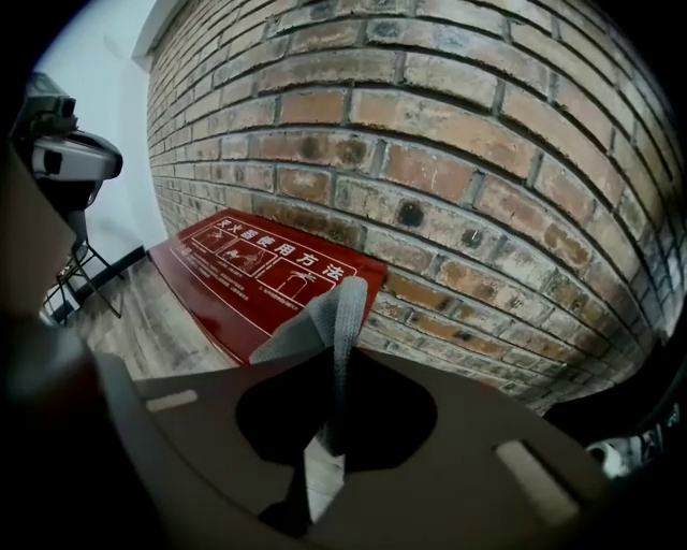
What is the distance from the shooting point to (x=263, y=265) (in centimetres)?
18.8

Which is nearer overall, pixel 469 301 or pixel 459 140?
pixel 459 140

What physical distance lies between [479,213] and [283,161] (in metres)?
0.296

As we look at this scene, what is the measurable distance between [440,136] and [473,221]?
109 mm

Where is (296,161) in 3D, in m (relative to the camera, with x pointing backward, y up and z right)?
(-0.224, 0.170, -0.073)

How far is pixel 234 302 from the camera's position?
145 millimetres

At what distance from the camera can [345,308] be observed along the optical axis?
99 mm

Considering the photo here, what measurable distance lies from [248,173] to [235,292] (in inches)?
10.28

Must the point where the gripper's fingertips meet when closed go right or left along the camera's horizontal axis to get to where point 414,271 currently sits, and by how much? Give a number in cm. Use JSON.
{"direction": "right", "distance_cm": 11.7}

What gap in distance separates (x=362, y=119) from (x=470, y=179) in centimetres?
15.1

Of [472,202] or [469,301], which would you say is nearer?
[472,202]

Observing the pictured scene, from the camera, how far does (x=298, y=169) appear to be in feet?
0.752

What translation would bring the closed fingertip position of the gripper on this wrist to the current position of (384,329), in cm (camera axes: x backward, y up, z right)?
(-22.2, -7.6, 9.7)

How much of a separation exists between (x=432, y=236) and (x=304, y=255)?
174 millimetres

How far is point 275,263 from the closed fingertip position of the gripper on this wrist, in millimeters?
130

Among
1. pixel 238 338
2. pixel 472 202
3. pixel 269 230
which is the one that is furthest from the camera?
pixel 269 230

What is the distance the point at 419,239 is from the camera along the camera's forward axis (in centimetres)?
20.9

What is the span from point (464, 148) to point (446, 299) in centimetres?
21.3

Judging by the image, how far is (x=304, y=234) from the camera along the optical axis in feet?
0.817

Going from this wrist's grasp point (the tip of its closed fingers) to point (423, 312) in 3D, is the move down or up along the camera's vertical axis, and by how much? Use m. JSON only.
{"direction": "down", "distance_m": 0.024}

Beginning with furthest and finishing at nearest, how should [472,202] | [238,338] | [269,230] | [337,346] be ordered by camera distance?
1. [269,230]
2. [472,202]
3. [238,338]
4. [337,346]

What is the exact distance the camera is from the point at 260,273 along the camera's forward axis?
0.584ft

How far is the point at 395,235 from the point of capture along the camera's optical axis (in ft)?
0.730

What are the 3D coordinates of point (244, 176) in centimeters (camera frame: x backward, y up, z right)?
(-28.1, 19.3, -20.6)

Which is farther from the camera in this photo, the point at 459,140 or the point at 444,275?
the point at 444,275

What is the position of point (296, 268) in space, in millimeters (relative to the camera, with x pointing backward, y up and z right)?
(-193, 1, -56)

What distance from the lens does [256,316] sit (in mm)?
139
